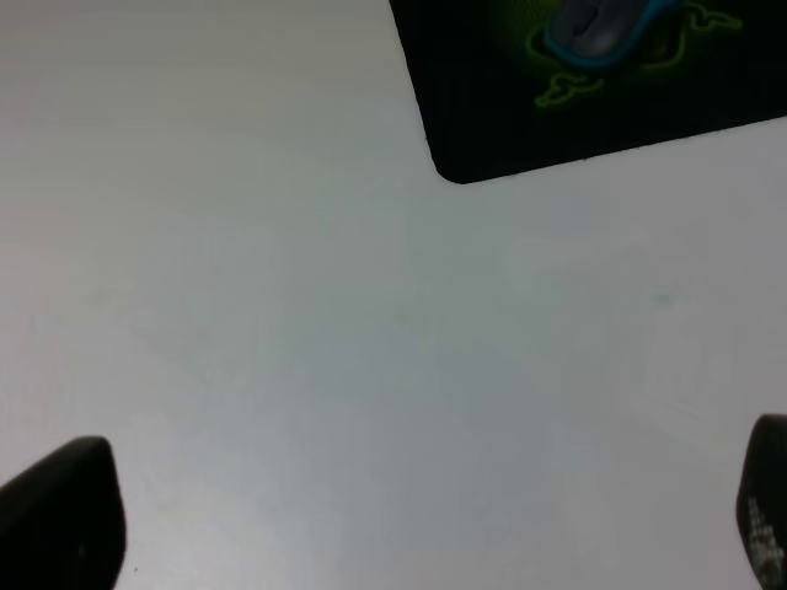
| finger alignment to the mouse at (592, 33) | 0.12m to the right and 0.04m up |
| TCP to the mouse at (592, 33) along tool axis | 0.40m |
